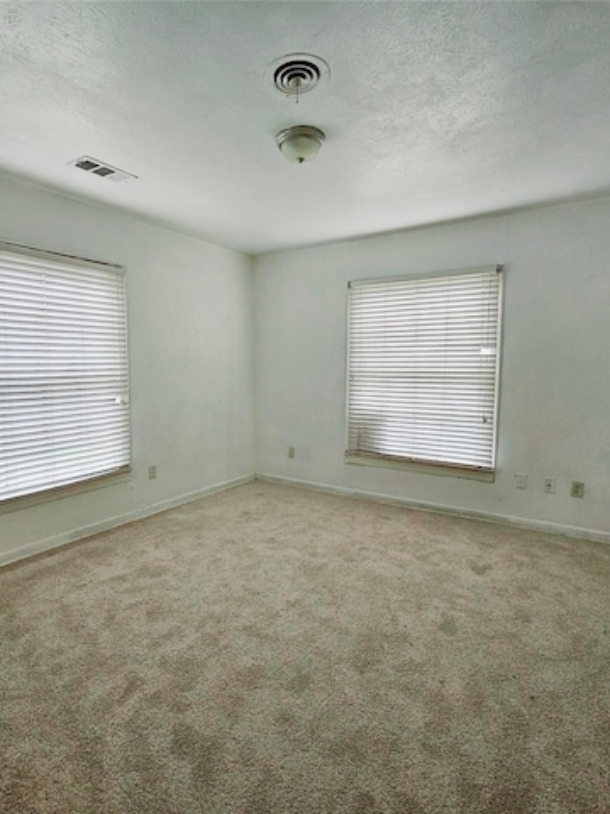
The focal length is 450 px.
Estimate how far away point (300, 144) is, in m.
2.285
